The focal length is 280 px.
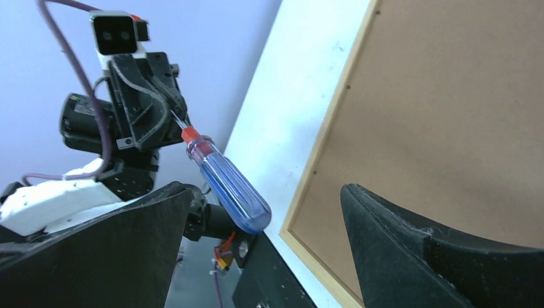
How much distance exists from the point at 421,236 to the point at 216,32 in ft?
2.479

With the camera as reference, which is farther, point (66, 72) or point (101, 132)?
point (66, 72)

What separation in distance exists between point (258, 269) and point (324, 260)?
0.162m

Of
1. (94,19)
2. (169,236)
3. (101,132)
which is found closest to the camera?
(169,236)

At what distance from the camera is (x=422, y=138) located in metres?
0.254

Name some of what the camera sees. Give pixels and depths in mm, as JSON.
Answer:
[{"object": "blue handle", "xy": [228, 186], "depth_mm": 156}]

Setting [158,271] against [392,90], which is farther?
[392,90]

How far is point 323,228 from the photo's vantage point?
0.334 m

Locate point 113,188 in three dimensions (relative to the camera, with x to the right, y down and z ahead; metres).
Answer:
(-0.228, 0.050, 0.403)

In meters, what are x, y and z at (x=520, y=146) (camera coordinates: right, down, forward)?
(0.170, -0.005, 0.187)

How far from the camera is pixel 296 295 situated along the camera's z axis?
13.64 inches

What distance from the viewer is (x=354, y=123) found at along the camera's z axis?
342mm

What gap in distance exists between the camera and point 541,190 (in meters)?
0.171

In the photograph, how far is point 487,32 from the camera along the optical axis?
230 mm

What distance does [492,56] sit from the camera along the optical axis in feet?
0.724

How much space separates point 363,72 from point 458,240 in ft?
1.052

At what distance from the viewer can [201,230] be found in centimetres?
50.3

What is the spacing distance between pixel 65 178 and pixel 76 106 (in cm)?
15.0
